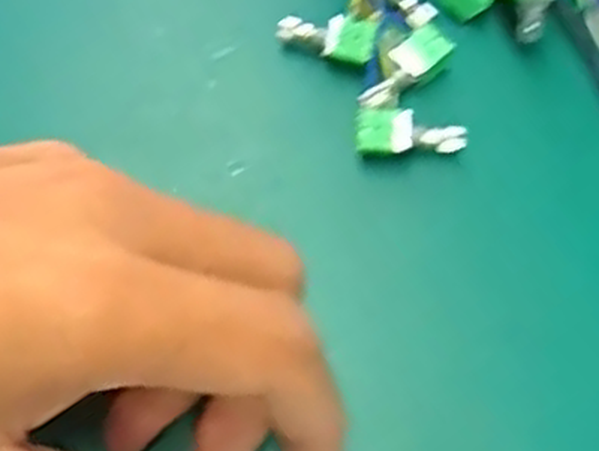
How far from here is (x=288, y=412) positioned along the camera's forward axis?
0.668 feet

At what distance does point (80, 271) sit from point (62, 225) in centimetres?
1.1

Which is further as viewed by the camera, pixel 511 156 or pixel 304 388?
pixel 511 156

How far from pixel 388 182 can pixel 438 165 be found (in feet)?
0.049

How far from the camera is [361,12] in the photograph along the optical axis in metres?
0.269

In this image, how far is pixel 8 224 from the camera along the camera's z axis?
0.562 feet

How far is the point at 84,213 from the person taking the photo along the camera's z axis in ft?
0.582

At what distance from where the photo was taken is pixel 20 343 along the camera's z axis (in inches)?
6.49

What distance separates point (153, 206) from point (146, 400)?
58 millimetres

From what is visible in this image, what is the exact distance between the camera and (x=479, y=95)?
27.1 centimetres

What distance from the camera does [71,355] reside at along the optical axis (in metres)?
0.167

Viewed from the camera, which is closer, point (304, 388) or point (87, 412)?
point (304, 388)

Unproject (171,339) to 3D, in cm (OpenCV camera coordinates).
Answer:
(-2.3, 2.1, 17.4)

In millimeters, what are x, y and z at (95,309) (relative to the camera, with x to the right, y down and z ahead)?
(-36, 15, 167)

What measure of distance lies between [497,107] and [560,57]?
0.023m

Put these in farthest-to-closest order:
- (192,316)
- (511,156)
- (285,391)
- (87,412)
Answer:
(511,156) → (87,412) → (285,391) → (192,316)

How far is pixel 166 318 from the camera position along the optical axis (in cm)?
17.4

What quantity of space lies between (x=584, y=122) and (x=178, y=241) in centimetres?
13.3

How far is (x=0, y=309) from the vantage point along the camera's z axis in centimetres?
16.3

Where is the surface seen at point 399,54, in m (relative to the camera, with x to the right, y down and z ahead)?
(0.028, -0.049, 0.267)

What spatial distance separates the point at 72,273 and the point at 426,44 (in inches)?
5.49

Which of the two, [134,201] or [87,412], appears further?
[87,412]

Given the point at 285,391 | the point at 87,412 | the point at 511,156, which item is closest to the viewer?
the point at 285,391
